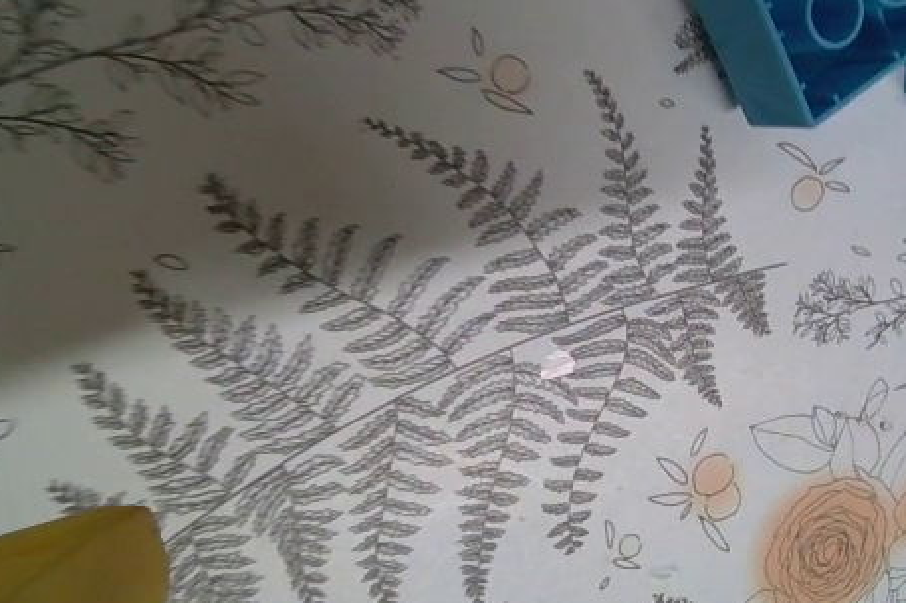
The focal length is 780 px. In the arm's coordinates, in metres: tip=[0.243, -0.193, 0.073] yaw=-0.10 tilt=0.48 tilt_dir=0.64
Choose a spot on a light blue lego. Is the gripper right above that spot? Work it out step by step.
Light blue lego: pixel (817, 14)
Where the gripper would land: (433, 393)
Error right in the picture ~ 0.072 m
Error up in the picture ~ 0.071 m
Picture right, in the arm's axes = (cos(yaw), sin(yaw)) = (cos(-0.10), sin(-0.10)) = (0.995, -0.100)
Picture up, in the arm's axes = (-sin(yaw), cos(yaw)) = (0.100, 0.995)
Move = error right * picture right + error up * picture up = 0.072 * (0.995, -0.100) + 0.071 * (0.100, 0.995) = (0.079, 0.063) m
Target = tip + move = (0.243, -0.193) + (0.079, 0.063) = (0.322, -0.130) m
Length of the move = sqrt(0.079**2 + 0.063**2) = 0.101 m
Lined up (within 0.02 m)? 0.101 >= 0.02, so no
